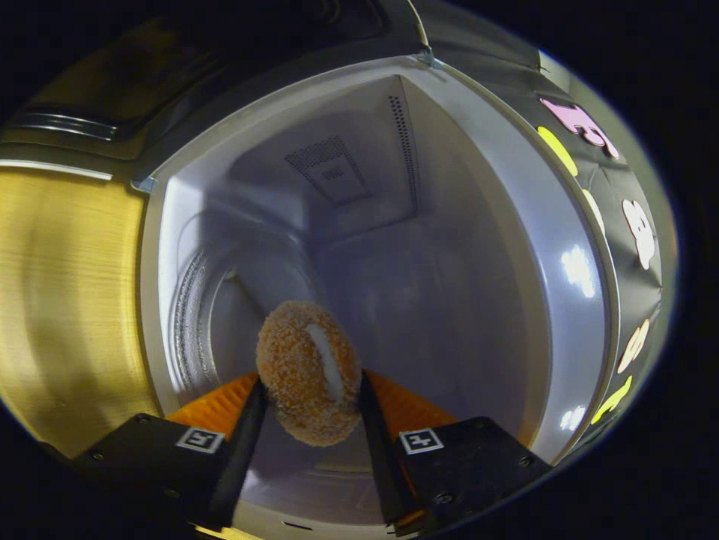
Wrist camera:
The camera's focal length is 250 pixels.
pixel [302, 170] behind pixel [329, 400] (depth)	62 millimetres
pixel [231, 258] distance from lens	153 millimetres
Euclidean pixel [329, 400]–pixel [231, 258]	125 millimetres
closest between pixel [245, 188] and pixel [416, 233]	pixel [245, 188]
